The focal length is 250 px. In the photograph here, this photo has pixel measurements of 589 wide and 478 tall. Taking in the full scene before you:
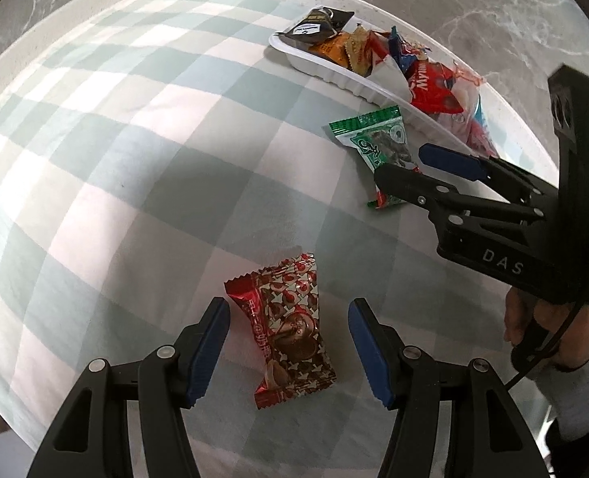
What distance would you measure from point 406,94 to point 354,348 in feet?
0.715

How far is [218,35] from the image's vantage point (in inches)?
7.99

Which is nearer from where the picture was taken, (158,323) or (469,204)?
(469,204)

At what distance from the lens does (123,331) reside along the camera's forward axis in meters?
0.111

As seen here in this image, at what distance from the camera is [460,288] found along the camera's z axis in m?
0.174

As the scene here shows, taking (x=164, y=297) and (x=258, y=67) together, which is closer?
(x=164, y=297)

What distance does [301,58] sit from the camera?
0.176m

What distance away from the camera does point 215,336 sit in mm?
94

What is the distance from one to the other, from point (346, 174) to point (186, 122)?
0.413 ft

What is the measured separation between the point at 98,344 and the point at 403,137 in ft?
0.854

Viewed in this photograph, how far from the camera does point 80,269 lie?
113 millimetres

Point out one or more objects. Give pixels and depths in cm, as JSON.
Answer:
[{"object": "red candy", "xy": [292, 333], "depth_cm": 11.5}, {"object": "checked cloth", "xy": [94, 151], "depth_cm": 13.5}]

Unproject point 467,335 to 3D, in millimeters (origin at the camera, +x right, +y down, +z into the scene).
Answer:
(148, 81, 163)

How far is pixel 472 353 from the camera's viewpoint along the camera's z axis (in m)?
0.159

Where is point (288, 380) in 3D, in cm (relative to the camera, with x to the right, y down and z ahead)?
(-0.3, 7.1, 11.1)

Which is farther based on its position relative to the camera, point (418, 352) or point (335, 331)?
point (335, 331)

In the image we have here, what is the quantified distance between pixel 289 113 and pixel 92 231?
169 millimetres

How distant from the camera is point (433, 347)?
15.2cm
